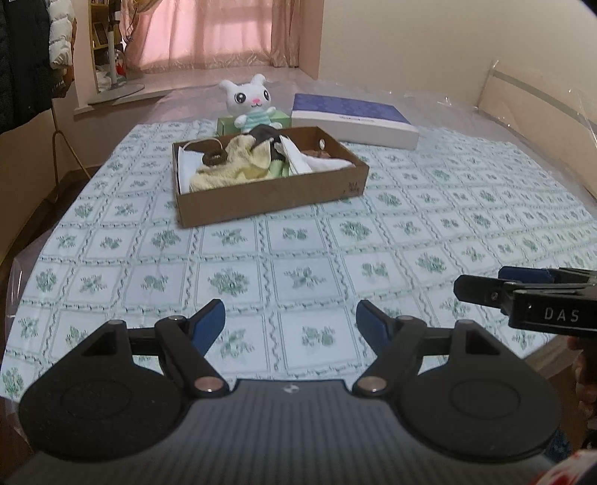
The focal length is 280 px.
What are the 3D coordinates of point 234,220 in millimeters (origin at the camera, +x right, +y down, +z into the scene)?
(-89, -26, 440)

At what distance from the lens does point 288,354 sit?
0.284m

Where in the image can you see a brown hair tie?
(214, 157)

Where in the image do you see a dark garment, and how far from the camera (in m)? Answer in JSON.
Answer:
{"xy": [267, 135], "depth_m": 0.530}

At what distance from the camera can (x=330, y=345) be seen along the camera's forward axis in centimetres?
29.4

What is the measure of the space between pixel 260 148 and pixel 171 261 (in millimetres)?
274

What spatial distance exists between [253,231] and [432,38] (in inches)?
67.38

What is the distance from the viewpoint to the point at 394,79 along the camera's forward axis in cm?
138.8

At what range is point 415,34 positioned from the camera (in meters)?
1.198

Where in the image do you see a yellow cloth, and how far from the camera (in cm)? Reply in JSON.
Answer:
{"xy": [231, 164], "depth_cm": 44.6}

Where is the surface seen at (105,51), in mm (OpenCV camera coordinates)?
(-1246, -1246, 1241)

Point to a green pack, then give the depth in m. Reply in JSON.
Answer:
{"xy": [227, 124], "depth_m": 0.671}

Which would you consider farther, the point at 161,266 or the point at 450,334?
the point at 161,266

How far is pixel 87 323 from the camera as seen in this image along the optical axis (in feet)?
0.892

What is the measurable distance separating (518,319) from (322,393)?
0.134 m

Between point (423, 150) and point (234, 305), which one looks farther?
point (423, 150)

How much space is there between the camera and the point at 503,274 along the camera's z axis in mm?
195

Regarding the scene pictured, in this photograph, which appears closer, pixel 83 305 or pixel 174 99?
pixel 83 305

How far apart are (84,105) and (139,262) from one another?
1593mm

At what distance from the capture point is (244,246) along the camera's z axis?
0.398 metres

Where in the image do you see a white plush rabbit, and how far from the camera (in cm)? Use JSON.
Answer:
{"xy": [247, 102], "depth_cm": 61.3}

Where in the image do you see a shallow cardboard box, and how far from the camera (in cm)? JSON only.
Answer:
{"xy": [269, 199], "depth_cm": 43.9}

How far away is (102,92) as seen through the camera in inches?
51.88
